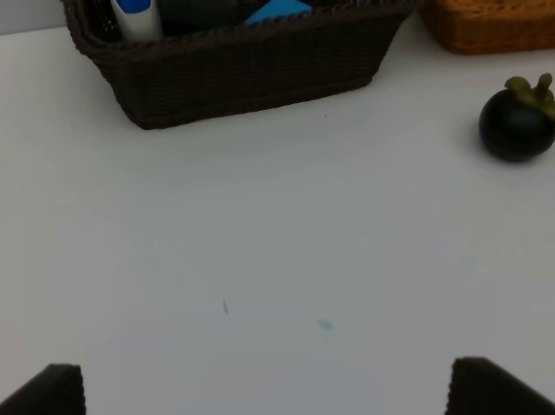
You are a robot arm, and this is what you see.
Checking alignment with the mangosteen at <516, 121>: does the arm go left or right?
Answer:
right
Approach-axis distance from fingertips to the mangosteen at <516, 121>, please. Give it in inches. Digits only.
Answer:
14.3
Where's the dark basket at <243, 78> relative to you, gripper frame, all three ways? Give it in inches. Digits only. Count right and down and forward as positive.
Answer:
-0.2, -0.2, +15.9
